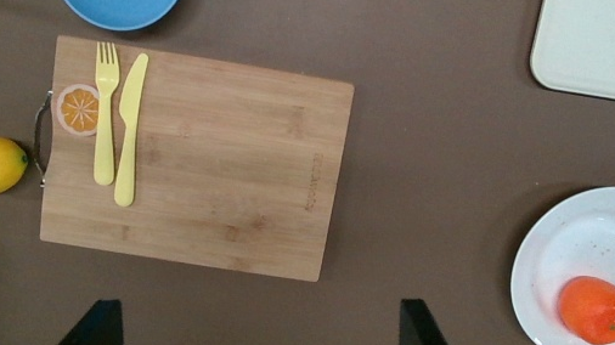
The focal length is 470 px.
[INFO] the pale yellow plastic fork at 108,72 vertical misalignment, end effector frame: up 9.6 centimetres
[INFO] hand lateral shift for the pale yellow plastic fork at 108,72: left 18.9 centimetres
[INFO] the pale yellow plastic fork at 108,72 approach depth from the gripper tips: 35.5 centimetres
